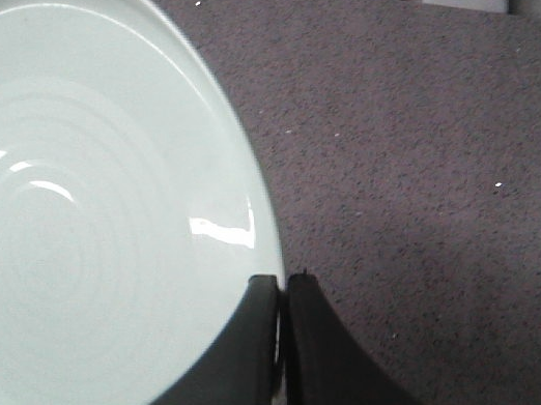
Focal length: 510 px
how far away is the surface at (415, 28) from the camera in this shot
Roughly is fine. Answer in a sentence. By my estimate, the surface at (415, 28) is 0.55 meters from the camera.
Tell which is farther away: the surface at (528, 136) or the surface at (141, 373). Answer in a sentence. Of the surface at (528, 136) and the surface at (141, 373), the one with the larger depth is the surface at (528, 136).
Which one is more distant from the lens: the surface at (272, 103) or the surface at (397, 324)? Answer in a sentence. Between the surface at (272, 103) and the surface at (397, 324), the one lying at greater depth is the surface at (272, 103).
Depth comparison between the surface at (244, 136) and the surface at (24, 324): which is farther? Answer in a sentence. Between the surface at (24, 324) and the surface at (244, 136), the one that lies farther from the camera is the surface at (24, 324).
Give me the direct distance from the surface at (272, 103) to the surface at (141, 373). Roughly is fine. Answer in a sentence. From the surface at (272, 103) to the surface at (141, 373) it is 0.43 meters.
